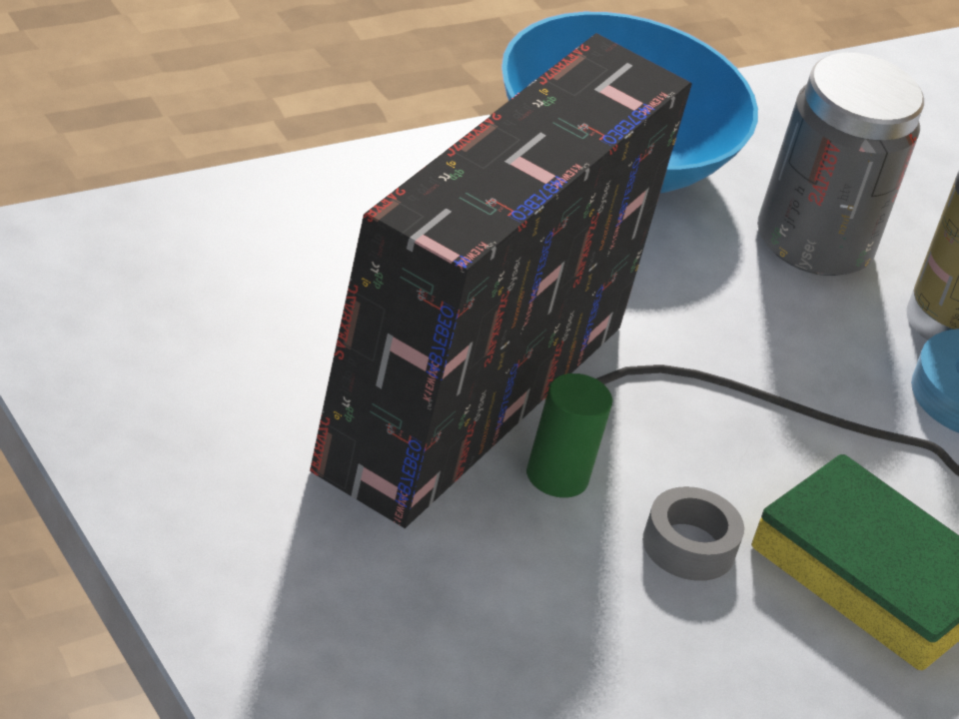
What is the distance between the camera and the box at [493, 276]?
1.34 meters

Between the spot at [818, 269] and the spot at [450, 382], which is at greater depth?
the spot at [818, 269]

Is the jar at [841, 164] more than 3 meters from where the picture was taken? Write 1 for yes and 0 for no.
0

Which of these two is further from the camera: the spot at [388, 506], the spot at [717, 90]?
the spot at [717, 90]

Distance, the sponge at [869, 557] to the jar at [841, 164]?
0.26 meters

What depth does the camera see the spot at [558, 79] at?
1.44 meters

Estimate the distance from the camera to the spot at [602, 22].
1.71 meters

